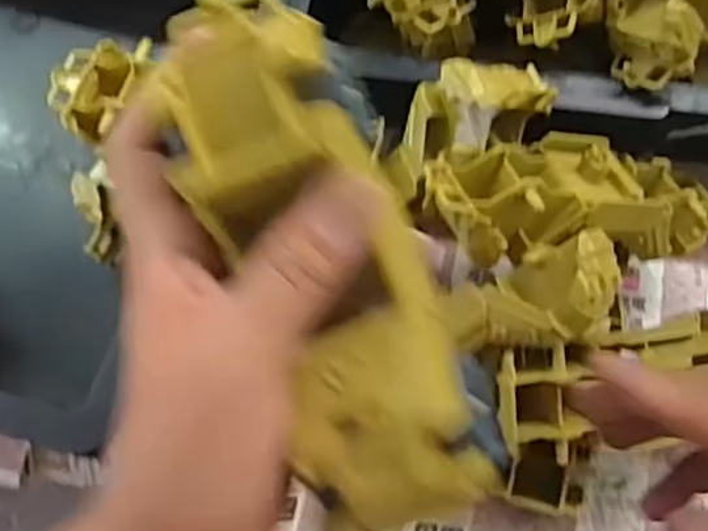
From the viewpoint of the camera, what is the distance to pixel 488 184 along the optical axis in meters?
0.40

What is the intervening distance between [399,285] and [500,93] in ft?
0.53

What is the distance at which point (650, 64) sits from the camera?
0.41 m

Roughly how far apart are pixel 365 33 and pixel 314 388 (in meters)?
0.32

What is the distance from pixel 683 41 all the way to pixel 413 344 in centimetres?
24.4

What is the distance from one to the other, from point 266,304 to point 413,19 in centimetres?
24.5

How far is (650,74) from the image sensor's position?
0.41 meters

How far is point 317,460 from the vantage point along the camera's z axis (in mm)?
241

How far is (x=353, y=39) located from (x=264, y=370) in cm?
31.5

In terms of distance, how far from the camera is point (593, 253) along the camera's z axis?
366mm

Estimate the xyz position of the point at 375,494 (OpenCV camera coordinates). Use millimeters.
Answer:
(8, 66, 241)

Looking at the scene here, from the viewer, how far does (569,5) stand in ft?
1.34

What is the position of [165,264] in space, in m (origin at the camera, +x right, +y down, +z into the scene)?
(-0.054, -0.001, 0.250)

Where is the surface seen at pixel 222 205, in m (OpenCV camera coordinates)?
(-0.036, -0.018, 0.237)

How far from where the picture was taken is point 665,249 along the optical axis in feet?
1.39

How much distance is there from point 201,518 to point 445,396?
0.250 feet

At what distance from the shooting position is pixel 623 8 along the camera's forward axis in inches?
15.84

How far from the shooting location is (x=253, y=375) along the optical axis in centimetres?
23.6
